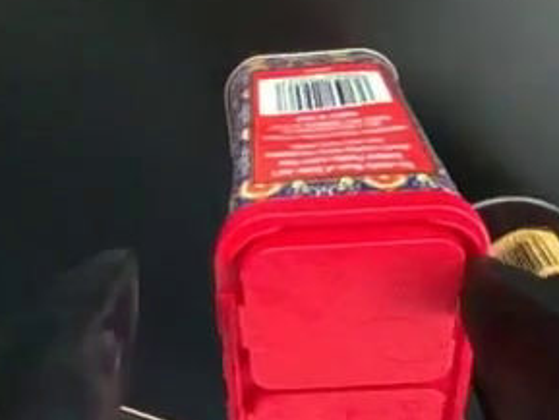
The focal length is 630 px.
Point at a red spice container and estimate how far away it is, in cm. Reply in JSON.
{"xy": [349, 277], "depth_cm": 10.2}
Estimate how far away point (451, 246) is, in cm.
10.0
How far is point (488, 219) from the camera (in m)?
0.188
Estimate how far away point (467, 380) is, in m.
0.113
